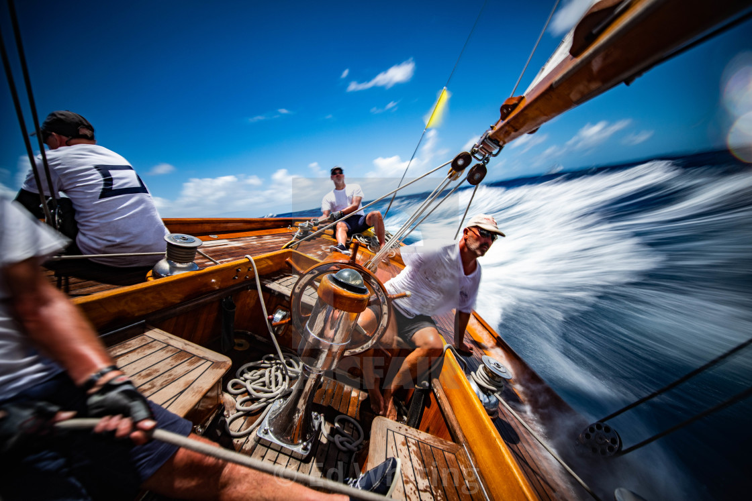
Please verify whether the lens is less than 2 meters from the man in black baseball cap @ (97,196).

yes

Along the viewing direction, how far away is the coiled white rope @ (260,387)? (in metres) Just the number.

1.30

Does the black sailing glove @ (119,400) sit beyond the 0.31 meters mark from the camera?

yes

